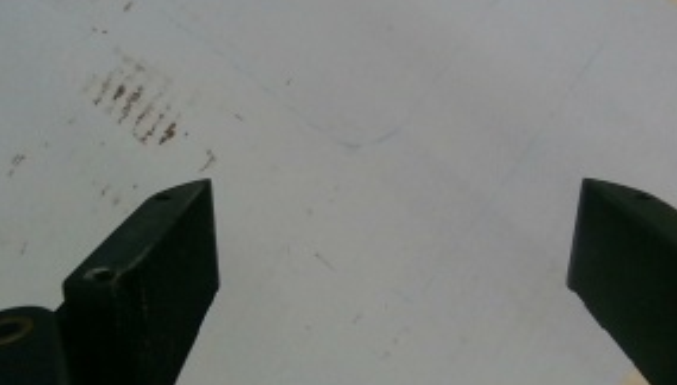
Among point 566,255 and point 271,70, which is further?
point 271,70

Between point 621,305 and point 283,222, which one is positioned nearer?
point 621,305

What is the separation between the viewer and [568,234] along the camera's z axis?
0.31 meters

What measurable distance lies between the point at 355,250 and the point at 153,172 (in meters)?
0.14

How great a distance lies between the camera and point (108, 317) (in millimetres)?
68

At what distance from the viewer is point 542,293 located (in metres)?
0.31

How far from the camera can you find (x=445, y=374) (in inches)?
12.08

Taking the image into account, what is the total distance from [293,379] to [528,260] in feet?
0.52

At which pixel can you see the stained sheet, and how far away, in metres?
(319, 136), 0.329 metres

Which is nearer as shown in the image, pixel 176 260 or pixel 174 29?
pixel 176 260

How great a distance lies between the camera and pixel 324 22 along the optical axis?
1.109 ft

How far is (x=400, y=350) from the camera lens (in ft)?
1.02

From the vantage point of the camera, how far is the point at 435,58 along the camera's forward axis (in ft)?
1.08

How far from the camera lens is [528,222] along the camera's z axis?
314 millimetres

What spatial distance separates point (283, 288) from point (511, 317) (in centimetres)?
13.8

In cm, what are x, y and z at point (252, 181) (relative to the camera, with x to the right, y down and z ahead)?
(-5.4, -0.7, 32.9)

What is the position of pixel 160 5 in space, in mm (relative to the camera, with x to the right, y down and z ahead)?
(-120, -126, 347)

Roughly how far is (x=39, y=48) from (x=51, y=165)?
0.269ft
